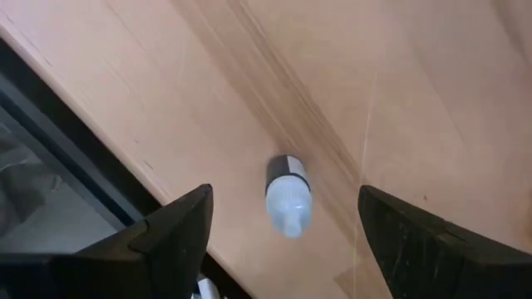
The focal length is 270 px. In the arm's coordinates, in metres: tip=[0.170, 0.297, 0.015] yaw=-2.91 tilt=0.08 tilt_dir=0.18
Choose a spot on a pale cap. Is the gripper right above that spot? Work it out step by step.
Pale cap: at (288, 193)
Where the gripper would land: (290, 195)
Offset right in the picture ≈ -0.002 m
Offset up in the picture ≈ 0.010 m
Picture right, in the arm's axes = (cos(yaw), sin(yaw)) = (cos(-2.91), sin(-2.91)) = (-0.973, -0.230)
Picture up, in the arm's axes = (-sin(yaw), cos(yaw)) = (0.230, -0.973)
Move = offset right × picture right + offset up × picture up = -0.002 × (-0.973, -0.230) + 0.010 × (0.230, -0.973) = (0.004, -0.009) m
Goal = tip + move = (0.170, 0.297) + (0.004, -0.009) = (0.174, 0.288) m
Distance to move = √(0.004² + (-0.009)²) = 0.010 m
Lined up (within 0.02 m)? 0.010 < 0.02, so yes
